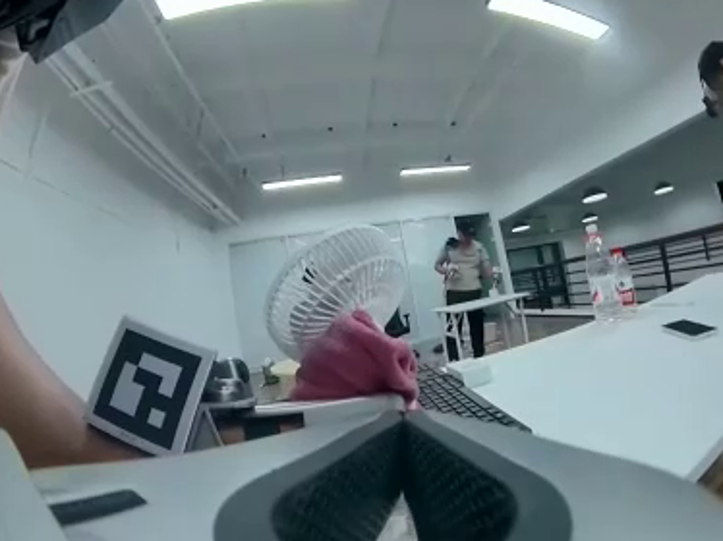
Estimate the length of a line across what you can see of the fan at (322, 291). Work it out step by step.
Actual size ≈ 12.4 cm
Endpoints: (266, 314), (401, 260)
Size in pixels = √((401 − 266)² + (314 − 260)²) = 145 px
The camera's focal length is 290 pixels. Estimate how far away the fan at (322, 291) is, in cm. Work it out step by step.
Distance = focal length × actual size ÷ size in pixels = 290 × 12.4 ÷ 145 = 24.8 cm
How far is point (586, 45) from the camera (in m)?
2.71
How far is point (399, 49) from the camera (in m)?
2.85
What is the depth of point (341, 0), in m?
2.09
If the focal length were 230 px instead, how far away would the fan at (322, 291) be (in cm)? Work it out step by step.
Distance = focal length × actual size ÷ size in pixels = 230 × 12.4 ÷ 145 = 19.7 cm
